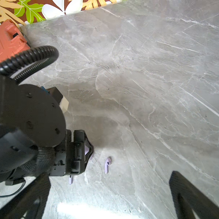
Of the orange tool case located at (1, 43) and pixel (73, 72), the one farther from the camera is the orange tool case located at (1, 43).
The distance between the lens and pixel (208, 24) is 36.5 cm.
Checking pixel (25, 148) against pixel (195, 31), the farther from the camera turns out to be pixel (195, 31).
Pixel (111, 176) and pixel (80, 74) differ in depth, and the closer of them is pixel (111, 176).
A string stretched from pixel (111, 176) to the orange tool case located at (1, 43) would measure 65.0 cm.
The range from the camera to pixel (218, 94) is 29.1 cm.
